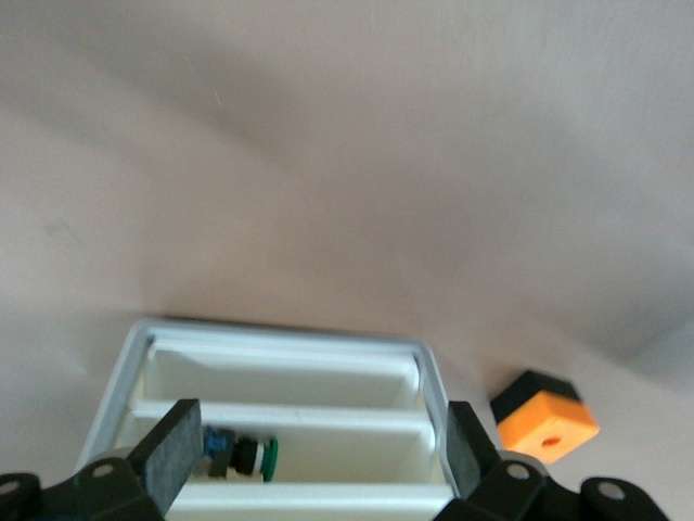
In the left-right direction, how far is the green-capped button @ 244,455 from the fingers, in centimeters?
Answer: left 7.9 centimetres
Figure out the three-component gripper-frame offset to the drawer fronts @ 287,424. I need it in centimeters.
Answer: left 4.2 centimetres, then down 8.7 centimetres, then forward 17.9 centimetres
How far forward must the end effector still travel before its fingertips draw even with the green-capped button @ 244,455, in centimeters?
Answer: about 17.6 centimetres
